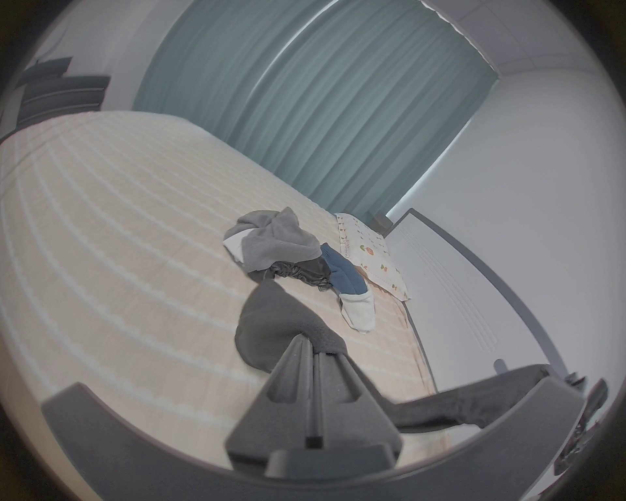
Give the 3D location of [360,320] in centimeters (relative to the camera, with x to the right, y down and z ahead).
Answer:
(13.7, 20.4, 45.7)

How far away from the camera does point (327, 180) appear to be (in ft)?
4.873

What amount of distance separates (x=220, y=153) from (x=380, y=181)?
1340 millimetres

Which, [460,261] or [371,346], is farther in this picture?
[460,261]

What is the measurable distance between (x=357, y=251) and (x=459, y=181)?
94.7 centimetres

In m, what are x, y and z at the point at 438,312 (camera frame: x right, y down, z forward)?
(0.554, 0.275, 0.612)

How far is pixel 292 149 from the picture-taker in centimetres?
135.5

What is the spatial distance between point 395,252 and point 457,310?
1.995 ft

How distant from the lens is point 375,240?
45.34 inches

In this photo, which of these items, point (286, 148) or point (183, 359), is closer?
point (183, 359)

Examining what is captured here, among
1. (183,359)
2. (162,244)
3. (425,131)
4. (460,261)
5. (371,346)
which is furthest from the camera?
(425,131)

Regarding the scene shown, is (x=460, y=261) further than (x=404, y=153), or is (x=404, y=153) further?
(x=404, y=153)

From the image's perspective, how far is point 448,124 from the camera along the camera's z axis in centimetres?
107.3

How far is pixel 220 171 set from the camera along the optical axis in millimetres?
680

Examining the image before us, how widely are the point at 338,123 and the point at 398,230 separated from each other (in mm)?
1019

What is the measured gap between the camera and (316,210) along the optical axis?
112.0 cm

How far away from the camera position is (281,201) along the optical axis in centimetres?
85.3

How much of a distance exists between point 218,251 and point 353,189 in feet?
4.691

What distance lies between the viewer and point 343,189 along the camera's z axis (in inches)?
60.31

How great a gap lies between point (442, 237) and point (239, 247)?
3.304 ft

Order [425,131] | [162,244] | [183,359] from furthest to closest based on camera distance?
[425,131] → [162,244] → [183,359]

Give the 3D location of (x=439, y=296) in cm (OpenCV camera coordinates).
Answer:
(58.3, 21.4, 65.1)

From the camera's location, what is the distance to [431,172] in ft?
4.086
